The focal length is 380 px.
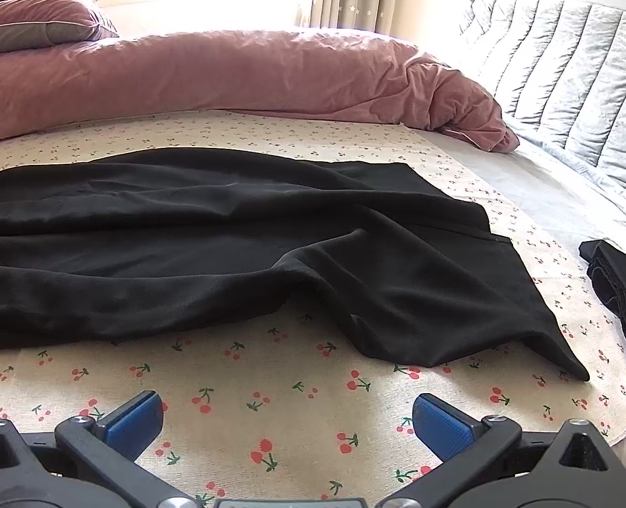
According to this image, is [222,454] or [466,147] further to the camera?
[466,147]

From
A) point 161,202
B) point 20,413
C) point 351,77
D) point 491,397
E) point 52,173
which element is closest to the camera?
point 20,413

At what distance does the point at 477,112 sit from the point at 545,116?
1.354ft

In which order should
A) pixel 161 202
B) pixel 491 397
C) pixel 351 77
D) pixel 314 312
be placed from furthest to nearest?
pixel 351 77 > pixel 161 202 > pixel 314 312 > pixel 491 397

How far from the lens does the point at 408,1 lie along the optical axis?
214.6 centimetres

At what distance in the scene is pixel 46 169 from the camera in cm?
39.0

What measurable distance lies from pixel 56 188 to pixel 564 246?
2.179 feet

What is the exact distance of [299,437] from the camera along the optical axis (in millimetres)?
175

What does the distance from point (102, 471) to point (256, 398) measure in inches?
5.50

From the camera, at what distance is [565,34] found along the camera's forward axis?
0.94 meters

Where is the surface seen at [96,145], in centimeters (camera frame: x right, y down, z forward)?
(-33.9, -18.5, 52.6)

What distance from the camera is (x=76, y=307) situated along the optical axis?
200 millimetres

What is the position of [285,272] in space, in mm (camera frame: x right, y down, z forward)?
(-15, 11, 215)

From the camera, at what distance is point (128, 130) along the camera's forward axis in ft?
1.98

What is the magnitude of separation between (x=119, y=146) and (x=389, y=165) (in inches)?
16.09

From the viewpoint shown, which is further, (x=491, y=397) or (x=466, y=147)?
(x=466, y=147)

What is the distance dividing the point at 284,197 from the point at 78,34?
2.190 ft

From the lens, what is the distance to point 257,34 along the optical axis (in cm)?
72.9

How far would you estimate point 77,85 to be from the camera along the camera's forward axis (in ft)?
1.86

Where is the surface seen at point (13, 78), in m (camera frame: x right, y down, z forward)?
(-0.562, -0.367, 0.513)

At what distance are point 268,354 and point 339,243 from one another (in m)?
0.12

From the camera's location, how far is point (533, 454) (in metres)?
0.07
